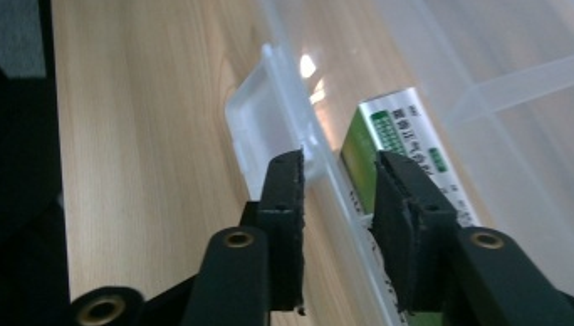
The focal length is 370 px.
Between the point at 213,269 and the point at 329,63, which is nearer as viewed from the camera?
the point at 213,269

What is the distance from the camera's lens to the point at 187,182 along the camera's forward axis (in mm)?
253

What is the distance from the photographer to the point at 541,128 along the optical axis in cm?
25.9

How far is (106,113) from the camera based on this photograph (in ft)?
0.899

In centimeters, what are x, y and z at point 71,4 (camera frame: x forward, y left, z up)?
(31.4, 18.1, 13.4)

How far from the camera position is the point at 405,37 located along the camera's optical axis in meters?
0.293

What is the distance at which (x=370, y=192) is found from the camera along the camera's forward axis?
7.25 inches

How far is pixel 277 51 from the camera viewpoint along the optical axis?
0.559 ft

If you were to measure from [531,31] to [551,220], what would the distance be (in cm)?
16.3

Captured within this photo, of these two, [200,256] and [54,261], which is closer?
[200,256]

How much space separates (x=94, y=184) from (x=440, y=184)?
0.221 m

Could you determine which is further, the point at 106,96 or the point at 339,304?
the point at 106,96

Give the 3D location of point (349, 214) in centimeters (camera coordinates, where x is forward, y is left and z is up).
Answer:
(14.5, -2.5, -2.0)

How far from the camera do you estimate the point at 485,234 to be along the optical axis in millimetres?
70

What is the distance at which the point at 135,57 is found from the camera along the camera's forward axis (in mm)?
292

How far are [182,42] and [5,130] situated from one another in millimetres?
184

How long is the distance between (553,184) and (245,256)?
263 mm

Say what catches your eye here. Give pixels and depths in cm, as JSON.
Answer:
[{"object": "carton", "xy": [398, 133], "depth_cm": 15.8}]
